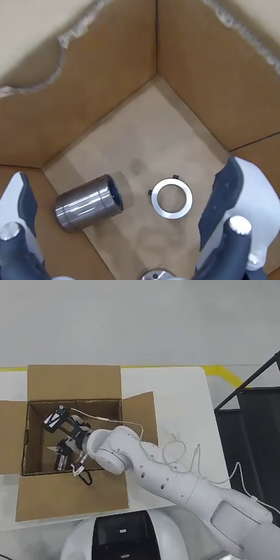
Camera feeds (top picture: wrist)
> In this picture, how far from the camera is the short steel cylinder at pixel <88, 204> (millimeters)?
211 millimeters or so.
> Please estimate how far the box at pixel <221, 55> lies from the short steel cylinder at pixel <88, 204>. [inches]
Roughly 8 inches.
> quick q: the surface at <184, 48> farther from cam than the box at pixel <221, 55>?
yep
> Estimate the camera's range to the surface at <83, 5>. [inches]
5 inches.
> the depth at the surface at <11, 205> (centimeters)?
Depth: 9 centimeters.
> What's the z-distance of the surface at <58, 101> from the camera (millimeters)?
It's roughly 185 millimeters from the lens.
